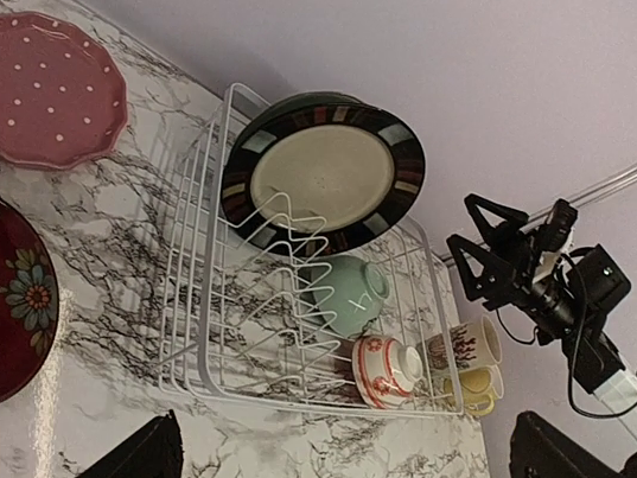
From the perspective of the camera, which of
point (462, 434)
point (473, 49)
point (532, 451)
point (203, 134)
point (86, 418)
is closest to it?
point (532, 451)

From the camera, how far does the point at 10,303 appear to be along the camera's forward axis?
0.232 m

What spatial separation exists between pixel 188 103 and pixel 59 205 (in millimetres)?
245

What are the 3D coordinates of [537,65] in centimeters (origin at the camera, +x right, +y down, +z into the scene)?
(35.9, -28.7, 54.9)

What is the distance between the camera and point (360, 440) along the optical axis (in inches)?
18.78

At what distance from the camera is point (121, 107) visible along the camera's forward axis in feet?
1.225

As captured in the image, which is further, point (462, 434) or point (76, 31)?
point (462, 434)

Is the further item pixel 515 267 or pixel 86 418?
pixel 515 267

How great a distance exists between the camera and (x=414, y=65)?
555 millimetres

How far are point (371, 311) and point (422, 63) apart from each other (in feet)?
1.221

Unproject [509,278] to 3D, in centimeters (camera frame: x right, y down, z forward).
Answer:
(19.3, 4.0, 37.3)

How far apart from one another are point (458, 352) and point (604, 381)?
28.4 centimetres

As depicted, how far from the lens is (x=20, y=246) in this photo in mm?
250

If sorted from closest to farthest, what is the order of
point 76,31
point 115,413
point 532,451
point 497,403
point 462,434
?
point 532,451 → point 115,413 → point 76,31 → point 462,434 → point 497,403

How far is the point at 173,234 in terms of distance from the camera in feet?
1.269

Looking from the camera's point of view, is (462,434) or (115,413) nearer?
(115,413)

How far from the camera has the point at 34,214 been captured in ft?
0.916

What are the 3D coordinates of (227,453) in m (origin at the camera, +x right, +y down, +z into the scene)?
(-0.087, 0.199, 0.330)

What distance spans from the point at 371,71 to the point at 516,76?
249 mm

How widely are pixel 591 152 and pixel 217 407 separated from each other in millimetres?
872

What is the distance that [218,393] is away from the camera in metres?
0.236

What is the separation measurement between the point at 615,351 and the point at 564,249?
0.578 feet

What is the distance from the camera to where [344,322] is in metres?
0.483
